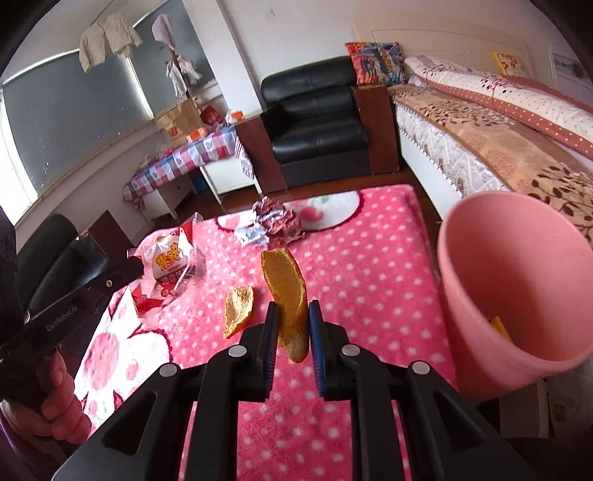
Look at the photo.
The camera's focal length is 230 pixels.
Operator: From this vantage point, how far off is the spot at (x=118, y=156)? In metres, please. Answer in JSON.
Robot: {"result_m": 1.513}
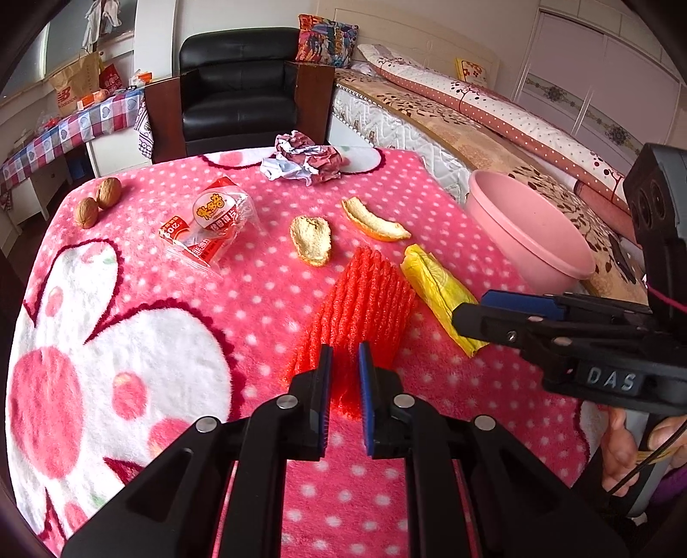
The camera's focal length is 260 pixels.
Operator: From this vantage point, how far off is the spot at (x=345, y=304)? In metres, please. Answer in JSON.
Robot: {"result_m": 0.143}
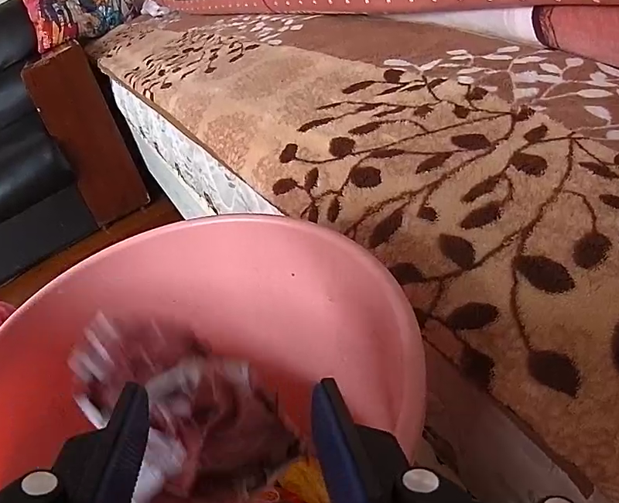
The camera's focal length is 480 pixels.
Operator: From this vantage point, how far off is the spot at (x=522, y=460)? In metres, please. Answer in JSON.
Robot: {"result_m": 0.214}
